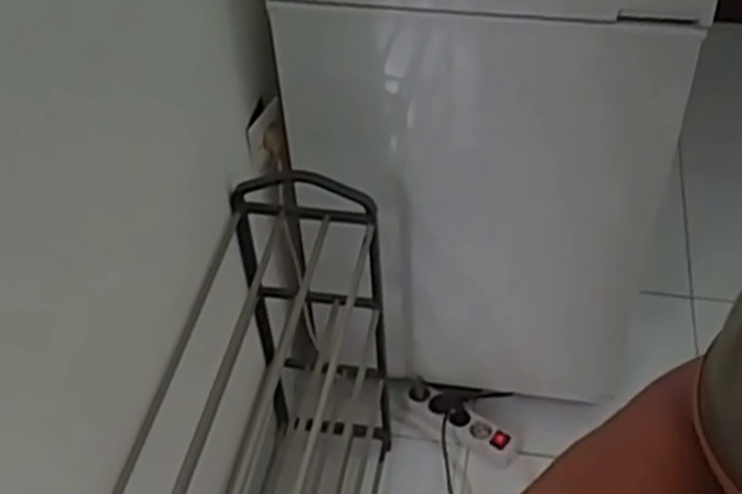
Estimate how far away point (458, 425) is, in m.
1.542
